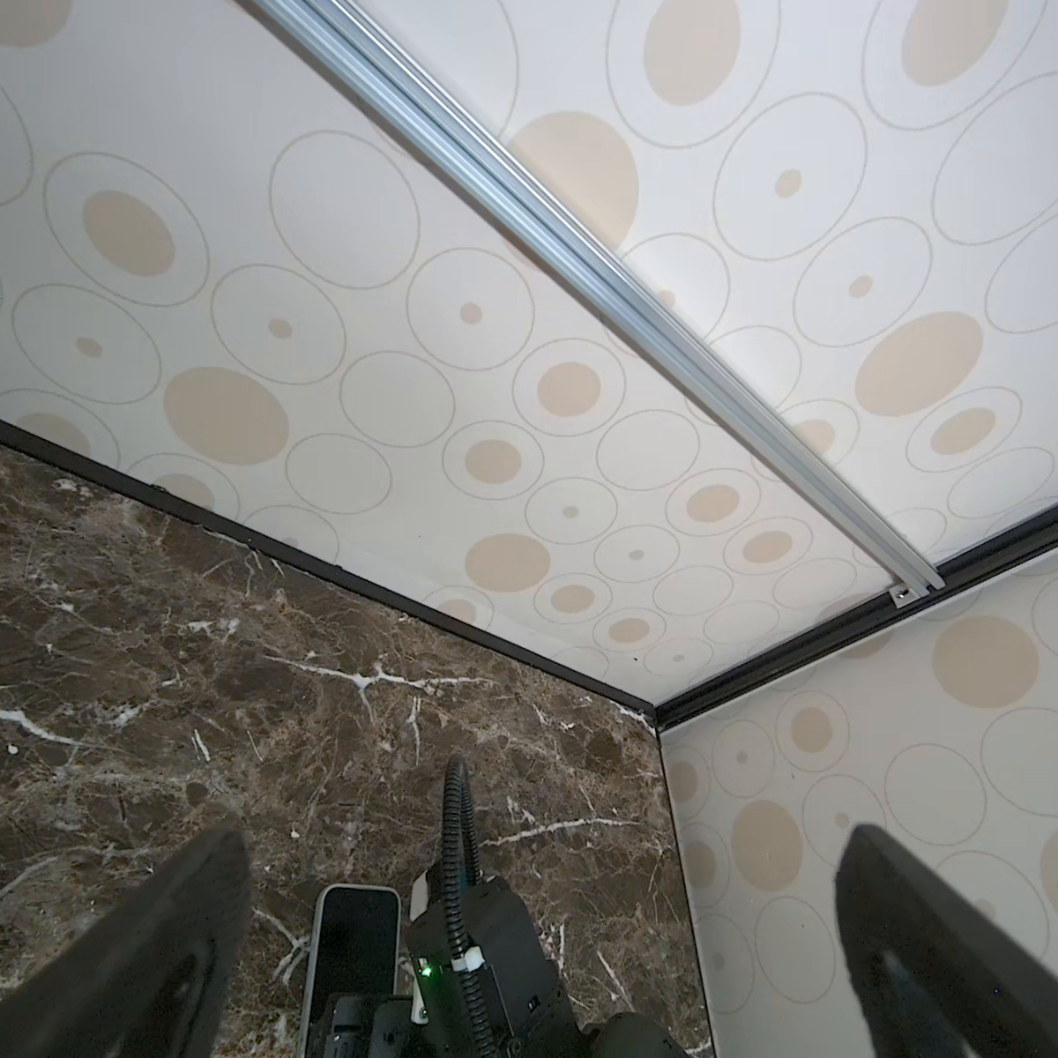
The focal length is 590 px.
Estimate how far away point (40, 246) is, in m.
0.43
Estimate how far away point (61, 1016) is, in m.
0.06
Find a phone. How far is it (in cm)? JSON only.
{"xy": [353, 935], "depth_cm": 48.4}
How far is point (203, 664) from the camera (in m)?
0.52
